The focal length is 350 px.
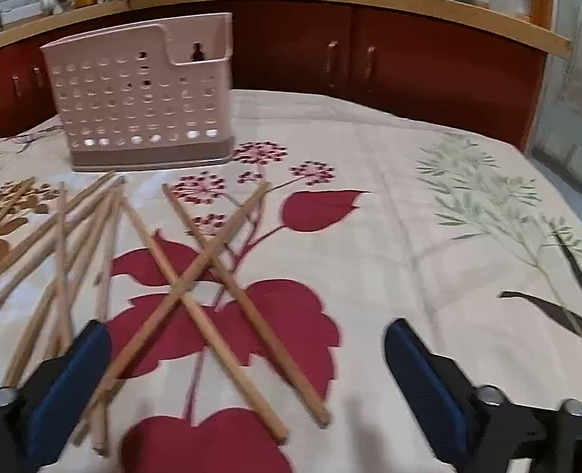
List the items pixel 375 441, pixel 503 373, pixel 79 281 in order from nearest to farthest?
pixel 375 441, pixel 503 373, pixel 79 281

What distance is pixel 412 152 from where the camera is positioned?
0.378 metres

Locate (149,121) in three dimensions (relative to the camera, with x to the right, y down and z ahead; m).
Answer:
(-0.132, -0.109, 0.296)

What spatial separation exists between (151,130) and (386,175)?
0.233m

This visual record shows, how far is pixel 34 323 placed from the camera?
172 mm

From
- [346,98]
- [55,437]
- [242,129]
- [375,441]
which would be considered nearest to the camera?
[55,437]

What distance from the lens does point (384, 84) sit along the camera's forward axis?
0.621 meters

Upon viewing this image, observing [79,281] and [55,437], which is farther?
[79,281]

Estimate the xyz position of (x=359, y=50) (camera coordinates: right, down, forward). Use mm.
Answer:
(143, -361, 604)

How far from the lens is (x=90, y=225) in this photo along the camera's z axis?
0.250 meters

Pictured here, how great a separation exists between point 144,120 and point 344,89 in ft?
1.607

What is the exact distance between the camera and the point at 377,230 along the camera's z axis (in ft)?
0.875

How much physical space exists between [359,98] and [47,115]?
0.806 m

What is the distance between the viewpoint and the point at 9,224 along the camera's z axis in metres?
0.250

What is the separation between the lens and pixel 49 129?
0.460 meters

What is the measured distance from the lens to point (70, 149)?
31.0 cm

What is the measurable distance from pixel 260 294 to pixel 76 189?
0.227 metres

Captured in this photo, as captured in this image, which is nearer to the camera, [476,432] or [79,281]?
[476,432]

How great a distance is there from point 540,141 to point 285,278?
1.427 meters

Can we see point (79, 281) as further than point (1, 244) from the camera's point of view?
No

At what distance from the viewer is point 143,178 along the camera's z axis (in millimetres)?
312

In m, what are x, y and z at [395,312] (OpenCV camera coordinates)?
(0.066, 0.047, 0.206)

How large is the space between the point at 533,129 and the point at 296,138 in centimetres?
50.7
